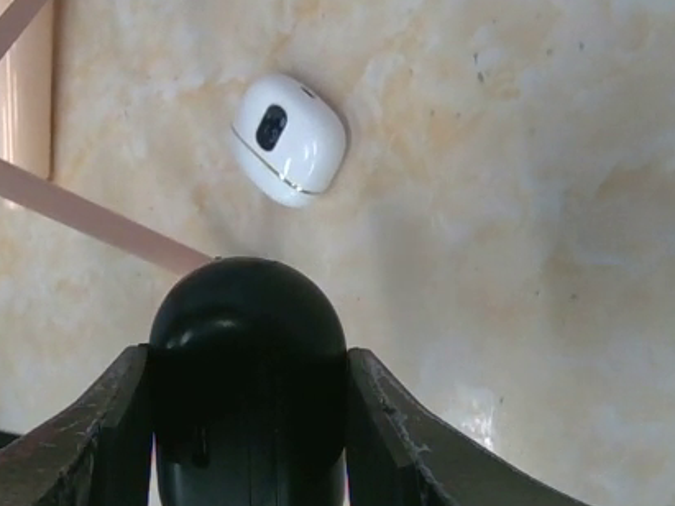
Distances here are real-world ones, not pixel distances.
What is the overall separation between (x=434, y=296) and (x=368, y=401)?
0.169 m

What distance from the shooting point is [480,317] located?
0.870ft

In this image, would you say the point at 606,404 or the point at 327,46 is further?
the point at 327,46

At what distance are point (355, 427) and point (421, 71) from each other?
181 mm

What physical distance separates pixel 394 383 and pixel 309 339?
0.020 meters

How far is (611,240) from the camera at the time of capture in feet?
0.762

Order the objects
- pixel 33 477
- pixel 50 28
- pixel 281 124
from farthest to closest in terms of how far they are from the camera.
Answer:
1. pixel 50 28
2. pixel 281 124
3. pixel 33 477

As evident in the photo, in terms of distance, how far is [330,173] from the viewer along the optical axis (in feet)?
0.935

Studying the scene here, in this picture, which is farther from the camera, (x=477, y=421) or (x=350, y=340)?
(x=350, y=340)

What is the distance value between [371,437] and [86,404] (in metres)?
0.043

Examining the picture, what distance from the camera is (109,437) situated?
9.2 centimetres

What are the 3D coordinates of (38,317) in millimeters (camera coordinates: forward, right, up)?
(476, -208, -45)

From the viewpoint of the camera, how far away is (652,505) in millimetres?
235

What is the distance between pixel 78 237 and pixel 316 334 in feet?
1.113

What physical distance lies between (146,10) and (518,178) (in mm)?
218

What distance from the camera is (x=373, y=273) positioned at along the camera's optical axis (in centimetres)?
29.2

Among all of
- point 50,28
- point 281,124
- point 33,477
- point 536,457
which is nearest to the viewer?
point 33,477

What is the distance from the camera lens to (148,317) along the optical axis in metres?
0.395

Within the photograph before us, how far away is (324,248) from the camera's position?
12.09 inches

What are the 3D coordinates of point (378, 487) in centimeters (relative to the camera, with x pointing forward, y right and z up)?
(9.3, 0.5, -3.1)

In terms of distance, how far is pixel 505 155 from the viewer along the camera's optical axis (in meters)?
0.251

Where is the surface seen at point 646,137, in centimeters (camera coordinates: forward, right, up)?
(22.2, 9.2, 3.5)

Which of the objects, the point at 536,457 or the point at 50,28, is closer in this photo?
the point at 536,457
